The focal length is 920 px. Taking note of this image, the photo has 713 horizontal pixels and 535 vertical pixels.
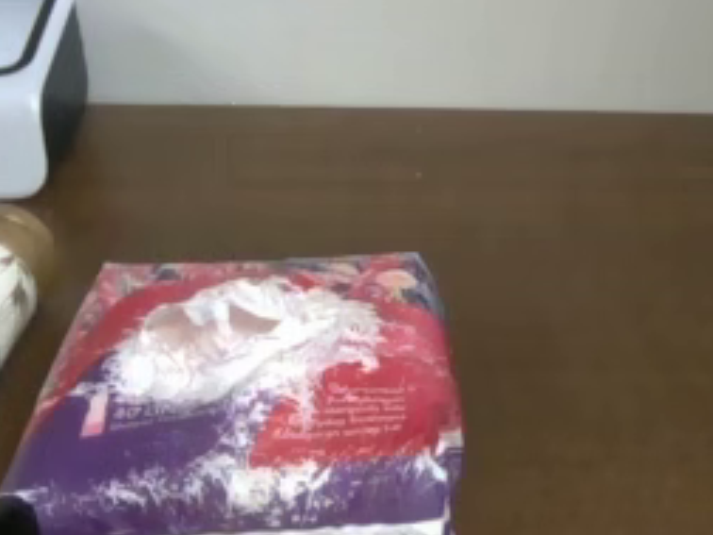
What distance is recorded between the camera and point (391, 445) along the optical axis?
27.4cm

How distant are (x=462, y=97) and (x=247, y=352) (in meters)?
0.365

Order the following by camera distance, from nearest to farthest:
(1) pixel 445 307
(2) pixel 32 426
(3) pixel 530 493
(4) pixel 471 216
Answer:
1. (2) pixel 32 426
2. (3) pixel 530 493
3. (1) pixel 445 307
4. (4) pixel 471 216

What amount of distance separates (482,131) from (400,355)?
321mm

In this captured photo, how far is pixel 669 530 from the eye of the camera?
1.015ft

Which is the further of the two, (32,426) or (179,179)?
(179,179)

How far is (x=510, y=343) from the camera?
40.2cm

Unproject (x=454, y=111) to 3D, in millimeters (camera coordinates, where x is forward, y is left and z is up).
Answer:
(624, -68, 107)

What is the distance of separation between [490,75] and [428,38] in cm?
4.9

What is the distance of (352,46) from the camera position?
1.998 feet

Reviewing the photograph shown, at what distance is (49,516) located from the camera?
273 millimetres

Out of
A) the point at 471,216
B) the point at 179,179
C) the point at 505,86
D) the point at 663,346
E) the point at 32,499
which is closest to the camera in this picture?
the point at 32,499

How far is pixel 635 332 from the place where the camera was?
40.5 cm

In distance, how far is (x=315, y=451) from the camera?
27.4cm

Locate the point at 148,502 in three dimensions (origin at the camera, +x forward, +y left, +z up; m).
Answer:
(0.271, 0.056, -0.065)

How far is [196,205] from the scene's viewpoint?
1.706 feet

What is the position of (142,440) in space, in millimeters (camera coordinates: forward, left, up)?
(281, 60, -49)

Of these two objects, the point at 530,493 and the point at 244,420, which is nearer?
the point at 244,420

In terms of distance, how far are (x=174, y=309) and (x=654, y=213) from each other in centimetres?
28.7

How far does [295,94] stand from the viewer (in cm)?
63.2

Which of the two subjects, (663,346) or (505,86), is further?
(505,86)

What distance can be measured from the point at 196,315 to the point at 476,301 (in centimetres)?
15.4

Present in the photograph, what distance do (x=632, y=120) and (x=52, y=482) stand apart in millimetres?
455
